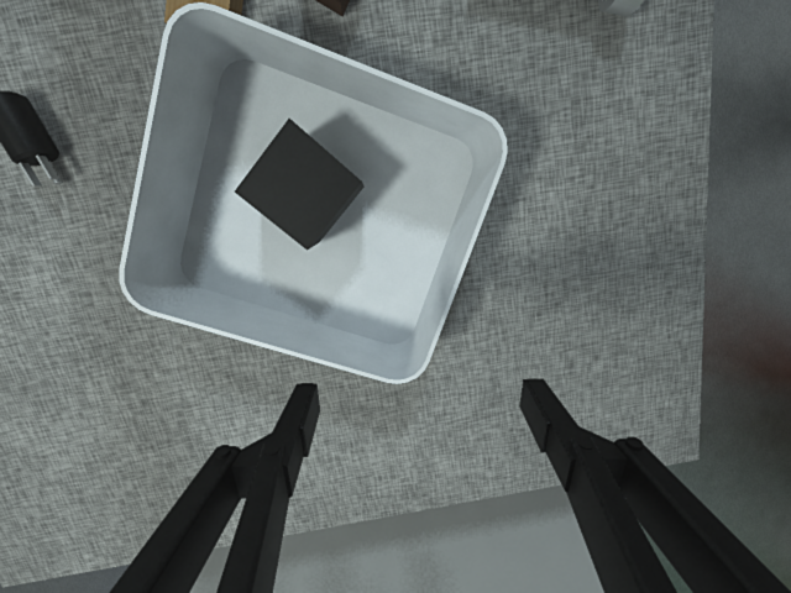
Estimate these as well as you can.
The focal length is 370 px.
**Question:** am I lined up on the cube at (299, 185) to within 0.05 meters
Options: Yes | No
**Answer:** No

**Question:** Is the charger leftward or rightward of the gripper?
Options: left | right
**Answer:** left

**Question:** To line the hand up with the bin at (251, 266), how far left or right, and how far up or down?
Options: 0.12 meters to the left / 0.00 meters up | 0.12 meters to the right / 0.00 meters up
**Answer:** 0.12 meters to the left / 0.00 meters up

